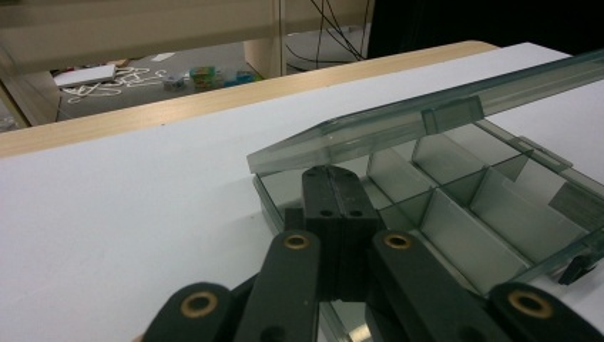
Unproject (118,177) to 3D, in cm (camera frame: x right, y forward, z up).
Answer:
(-15.4, 25.9, -0.5)

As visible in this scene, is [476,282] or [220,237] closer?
[476,282]

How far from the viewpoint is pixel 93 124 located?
36.3cm

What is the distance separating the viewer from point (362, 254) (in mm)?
70

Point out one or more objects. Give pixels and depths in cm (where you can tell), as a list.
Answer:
- translucent grey compartment box (462, 207)
- white table (130, 214): 22.8 cm

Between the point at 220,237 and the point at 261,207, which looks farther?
the point at 261,207

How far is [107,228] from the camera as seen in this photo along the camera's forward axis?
21.7cm

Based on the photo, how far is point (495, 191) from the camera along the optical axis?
207 millimetres

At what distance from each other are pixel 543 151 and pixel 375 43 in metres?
1.275

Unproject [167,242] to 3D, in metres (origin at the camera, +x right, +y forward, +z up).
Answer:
(-0.091, 0.210, -0.049)

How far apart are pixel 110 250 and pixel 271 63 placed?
1718 millimetres

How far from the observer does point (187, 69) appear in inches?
81.77

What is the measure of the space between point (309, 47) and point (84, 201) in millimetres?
2124

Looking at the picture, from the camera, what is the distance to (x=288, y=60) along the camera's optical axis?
2.154m

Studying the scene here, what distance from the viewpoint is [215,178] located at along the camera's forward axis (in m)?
0.260

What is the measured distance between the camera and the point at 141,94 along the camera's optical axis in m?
1.788

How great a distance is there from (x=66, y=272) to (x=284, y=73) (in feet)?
5.557

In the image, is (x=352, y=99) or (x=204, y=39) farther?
(x=204, y=39)
